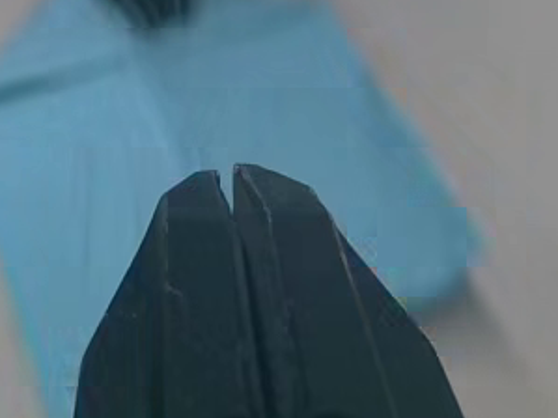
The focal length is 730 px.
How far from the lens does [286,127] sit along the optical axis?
0.489 ft

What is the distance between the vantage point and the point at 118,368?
65mm

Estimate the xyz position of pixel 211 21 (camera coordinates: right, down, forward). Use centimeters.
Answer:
(-1.5, -4.3, 16.3)

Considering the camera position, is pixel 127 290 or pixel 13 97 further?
pixel 13 97

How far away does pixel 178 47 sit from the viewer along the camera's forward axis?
0.158 metres

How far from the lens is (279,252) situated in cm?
7.3

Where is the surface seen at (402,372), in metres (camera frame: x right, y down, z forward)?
(0.010, 0.014, 0.067)

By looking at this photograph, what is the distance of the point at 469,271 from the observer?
13.7 centimetres

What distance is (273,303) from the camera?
6.9 centimetres

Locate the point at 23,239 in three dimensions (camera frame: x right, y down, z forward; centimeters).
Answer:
(-4.8, 0.6, 13.3)

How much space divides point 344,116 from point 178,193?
0.073 meters

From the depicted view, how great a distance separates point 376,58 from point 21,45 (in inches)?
3.13

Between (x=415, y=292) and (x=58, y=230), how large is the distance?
0.065 meters

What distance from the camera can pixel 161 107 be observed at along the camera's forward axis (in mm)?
150

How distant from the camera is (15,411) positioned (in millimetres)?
119

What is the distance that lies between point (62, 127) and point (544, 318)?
96 millimetres

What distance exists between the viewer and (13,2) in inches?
6.45
